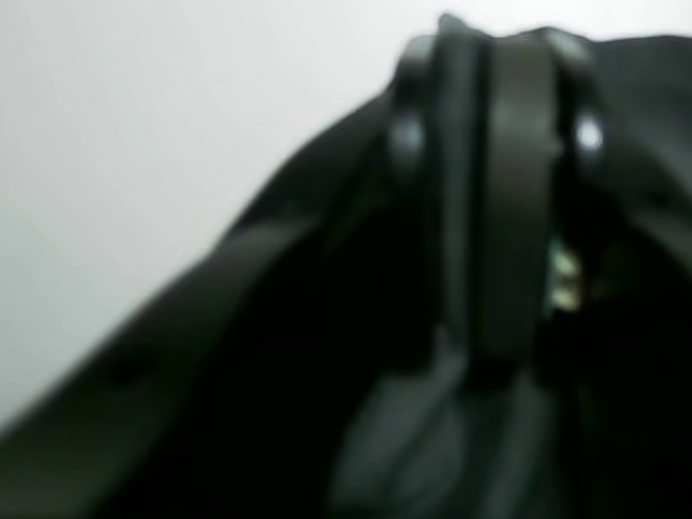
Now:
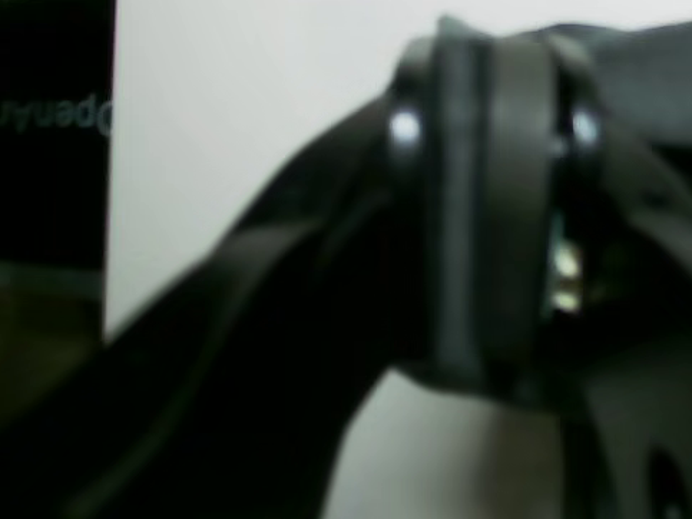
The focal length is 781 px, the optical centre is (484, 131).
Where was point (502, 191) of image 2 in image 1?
moved
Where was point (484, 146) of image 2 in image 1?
moved
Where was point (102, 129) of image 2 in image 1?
out of view
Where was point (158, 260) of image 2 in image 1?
out of view
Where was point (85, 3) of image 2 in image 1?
out of view
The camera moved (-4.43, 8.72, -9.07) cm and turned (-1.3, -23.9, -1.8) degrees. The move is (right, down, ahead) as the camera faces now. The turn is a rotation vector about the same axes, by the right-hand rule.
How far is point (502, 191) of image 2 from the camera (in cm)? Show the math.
Match in image 1: it moved, so can't triangulate
Depth by eye: about 9.5 cm
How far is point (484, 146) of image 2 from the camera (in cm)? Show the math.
Match in image 1: it moved, so can't triangulate
Depth by eye: about 9.5 cm
